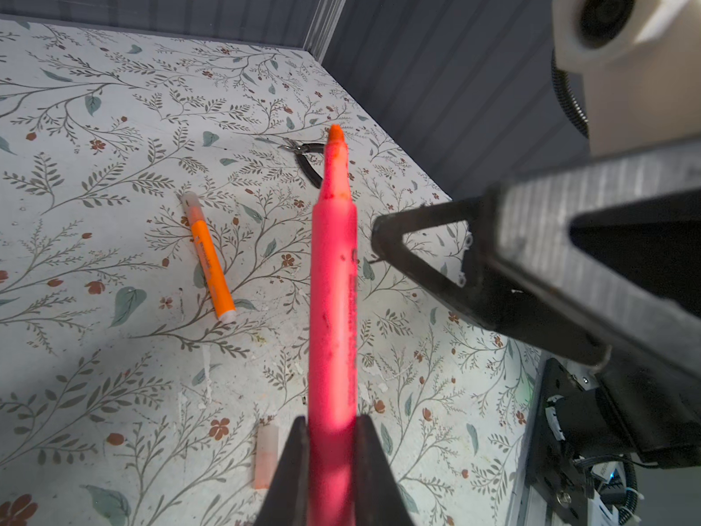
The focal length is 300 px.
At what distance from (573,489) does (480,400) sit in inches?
4.87

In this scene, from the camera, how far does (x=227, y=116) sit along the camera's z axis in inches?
15.88

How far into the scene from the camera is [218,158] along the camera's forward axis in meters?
0.352

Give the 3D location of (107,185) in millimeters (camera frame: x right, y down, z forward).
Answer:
(-226, -67, 262)

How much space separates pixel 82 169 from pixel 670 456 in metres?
0.592

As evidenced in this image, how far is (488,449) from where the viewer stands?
12.80 inches

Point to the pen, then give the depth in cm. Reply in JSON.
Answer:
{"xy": [332, 295], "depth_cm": 8.9}

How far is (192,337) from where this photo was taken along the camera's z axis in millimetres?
233

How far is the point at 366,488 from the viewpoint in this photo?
6.6 cm

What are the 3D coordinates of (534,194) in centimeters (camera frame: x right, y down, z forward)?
(3.7, -1.3, 6.3)

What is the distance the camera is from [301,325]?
0.951ft

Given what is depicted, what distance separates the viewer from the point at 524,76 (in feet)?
1.737

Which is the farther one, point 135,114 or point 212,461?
point 135,114

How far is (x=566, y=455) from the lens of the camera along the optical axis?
14.30 inches

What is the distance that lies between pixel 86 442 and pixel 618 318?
0.256 m

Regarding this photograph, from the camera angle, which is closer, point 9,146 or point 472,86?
point 9,146

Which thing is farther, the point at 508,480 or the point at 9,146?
the point at 508,480
